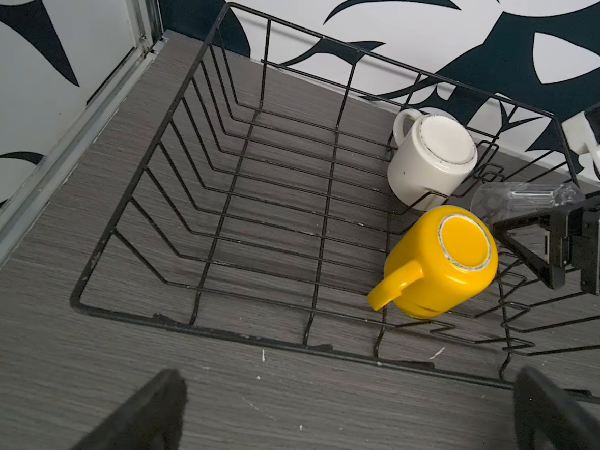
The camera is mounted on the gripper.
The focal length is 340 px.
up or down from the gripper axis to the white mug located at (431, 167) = down
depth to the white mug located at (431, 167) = 14.5 inches
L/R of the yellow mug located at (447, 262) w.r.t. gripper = right
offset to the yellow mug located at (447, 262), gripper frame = 3.4 inches right; 3.3 inches down; 6.6 inches forward
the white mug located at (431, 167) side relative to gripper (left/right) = right
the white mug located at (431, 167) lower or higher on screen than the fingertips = higher
